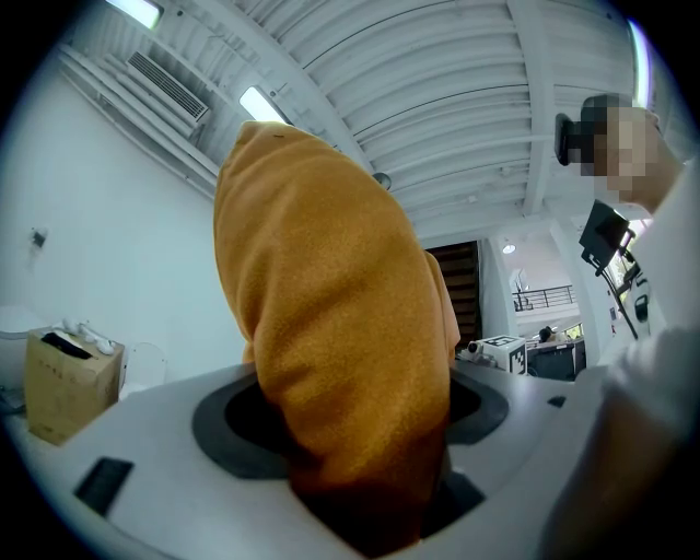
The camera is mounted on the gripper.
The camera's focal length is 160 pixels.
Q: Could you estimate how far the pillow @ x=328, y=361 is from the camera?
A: The depth is 82mm.
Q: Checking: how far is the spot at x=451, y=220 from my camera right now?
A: That's 1819mm.
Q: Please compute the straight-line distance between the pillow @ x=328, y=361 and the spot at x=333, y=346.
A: I'd say 9mm.
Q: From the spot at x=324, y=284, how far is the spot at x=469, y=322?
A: Best guess: 3252mm.
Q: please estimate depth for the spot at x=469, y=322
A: 2480mm from the camera.
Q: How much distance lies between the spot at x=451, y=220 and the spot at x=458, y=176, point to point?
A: They're about 571mm apart.
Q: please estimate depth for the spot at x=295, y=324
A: Estimated at 85mm.
